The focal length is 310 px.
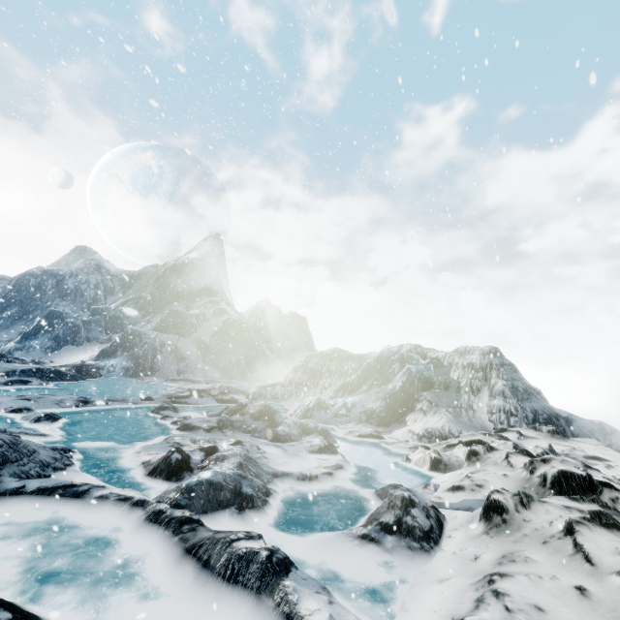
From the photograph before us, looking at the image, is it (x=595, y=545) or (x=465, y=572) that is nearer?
(x=595, y=545)

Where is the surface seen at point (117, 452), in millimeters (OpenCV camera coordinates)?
(-5345, 3972, 8617)

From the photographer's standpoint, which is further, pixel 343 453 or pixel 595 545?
pixel 343 453

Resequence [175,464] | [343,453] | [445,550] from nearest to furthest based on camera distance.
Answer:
1. [445,550]
2. [175,464]
3. [343,453]

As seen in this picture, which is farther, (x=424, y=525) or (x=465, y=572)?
(x=424, y=525)

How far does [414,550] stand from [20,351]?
1957 inches

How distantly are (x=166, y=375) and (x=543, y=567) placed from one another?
40.6 metres

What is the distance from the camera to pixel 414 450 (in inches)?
480

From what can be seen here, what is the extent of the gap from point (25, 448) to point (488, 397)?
65.3ft

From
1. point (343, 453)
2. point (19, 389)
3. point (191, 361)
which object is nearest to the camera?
point (343, 453)

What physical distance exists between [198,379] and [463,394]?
91.0ft

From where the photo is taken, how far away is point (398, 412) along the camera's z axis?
18.1 meters

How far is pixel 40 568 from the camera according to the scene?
4.06m

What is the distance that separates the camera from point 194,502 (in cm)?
548

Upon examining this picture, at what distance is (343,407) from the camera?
18.0 meters

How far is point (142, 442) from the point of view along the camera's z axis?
32.6 feet

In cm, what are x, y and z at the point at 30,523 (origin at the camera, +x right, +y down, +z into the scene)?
(-448, 342, 497)

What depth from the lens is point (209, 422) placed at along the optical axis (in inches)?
473

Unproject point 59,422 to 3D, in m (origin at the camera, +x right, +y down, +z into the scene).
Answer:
(-8.87, 4.00, 10.98)

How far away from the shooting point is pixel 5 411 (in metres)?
11.6

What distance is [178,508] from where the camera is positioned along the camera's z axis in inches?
208

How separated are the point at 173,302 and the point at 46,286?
44983 mm

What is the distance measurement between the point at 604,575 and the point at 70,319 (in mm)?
56585
